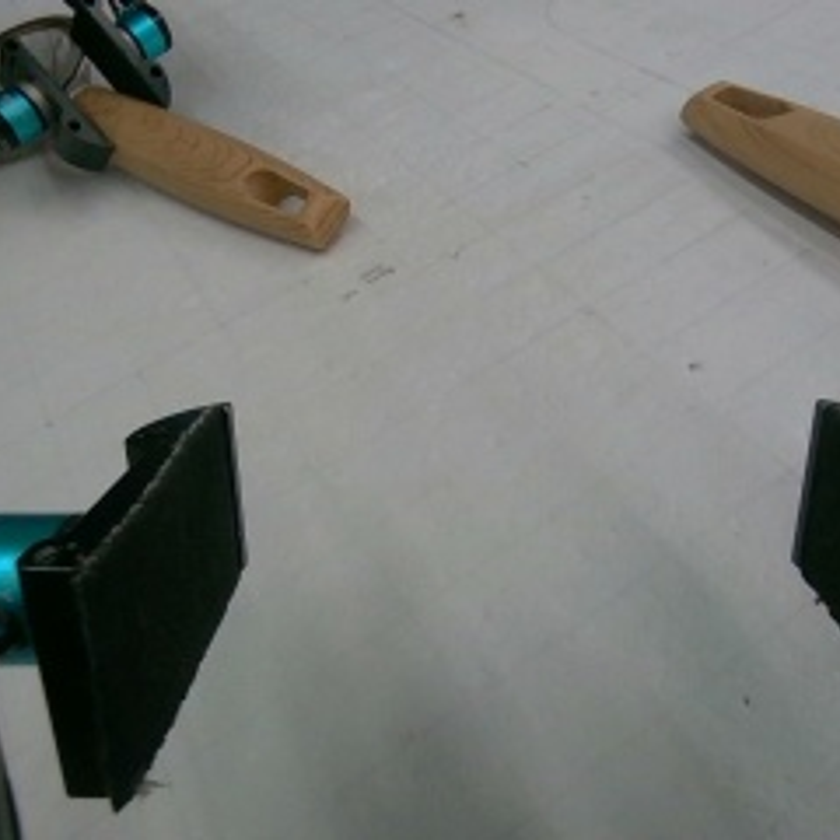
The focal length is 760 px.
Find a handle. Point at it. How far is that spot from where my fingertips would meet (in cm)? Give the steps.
Where the fingertips would meet: pixel (501, 476), depth ≈ 11.2 cm
Handle: pixel (208, 166), depth ≈ 22.0 cm
Forward = object depth - fingertip depth = 22.0 - 11.2 = 10.8 cm
Right of the fingertips ≈ -7.6 cm
Down from the fingertips ≈ -8.2 cm
Distance = sqrt(forward^2 + right^2 + down^2) = sqrt(10.8^2 + (-7.6)^2 + (-8.2)^2) = 15.5 cm
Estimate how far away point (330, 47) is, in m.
0.29
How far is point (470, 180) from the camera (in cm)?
21.4
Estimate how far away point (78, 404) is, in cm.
18.5
